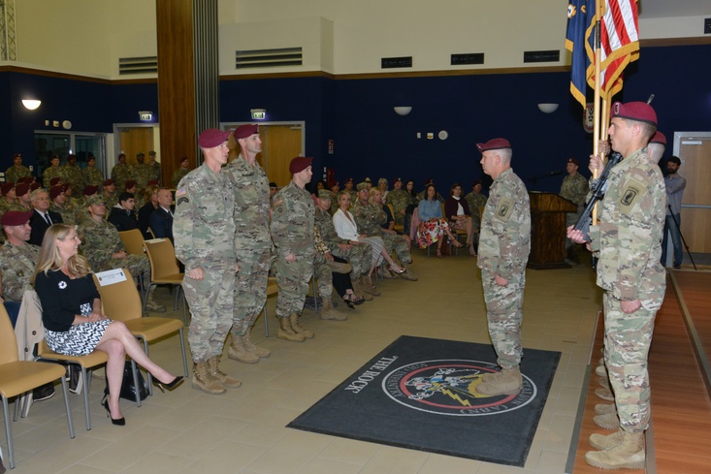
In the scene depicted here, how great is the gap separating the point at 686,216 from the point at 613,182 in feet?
27.9

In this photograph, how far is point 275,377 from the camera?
16.2ft

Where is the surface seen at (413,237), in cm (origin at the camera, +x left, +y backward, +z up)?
(-106, -1143, 0)

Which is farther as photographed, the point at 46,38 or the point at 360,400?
the point at 46,38

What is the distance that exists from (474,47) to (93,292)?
10.4 metres

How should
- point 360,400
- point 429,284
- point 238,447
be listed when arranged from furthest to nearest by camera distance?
point 429,284, point 360,400, point 238,447

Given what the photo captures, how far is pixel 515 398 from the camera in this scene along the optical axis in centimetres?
441

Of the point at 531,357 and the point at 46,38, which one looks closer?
the point at 531,357

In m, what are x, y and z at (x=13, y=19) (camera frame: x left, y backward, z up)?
(8.24, -15.28, 5.23)

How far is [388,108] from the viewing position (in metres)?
13.8

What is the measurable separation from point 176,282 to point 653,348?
439 cm

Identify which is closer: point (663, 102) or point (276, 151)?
point (663, 102)

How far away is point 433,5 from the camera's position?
13018 mm

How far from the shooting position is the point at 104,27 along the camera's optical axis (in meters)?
15.7

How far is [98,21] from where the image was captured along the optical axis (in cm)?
1568

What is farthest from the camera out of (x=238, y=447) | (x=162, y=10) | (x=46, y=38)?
(x=46, y=38)

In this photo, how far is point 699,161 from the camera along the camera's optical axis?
410 inches

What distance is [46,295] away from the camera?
4016mm

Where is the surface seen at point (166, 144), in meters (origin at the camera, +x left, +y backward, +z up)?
(3.04, -10.20, 1.49)

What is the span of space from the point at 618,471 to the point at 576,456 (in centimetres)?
24

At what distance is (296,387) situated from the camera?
15.5 feet

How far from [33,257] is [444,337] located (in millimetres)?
3560

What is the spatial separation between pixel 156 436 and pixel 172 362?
4.84ft
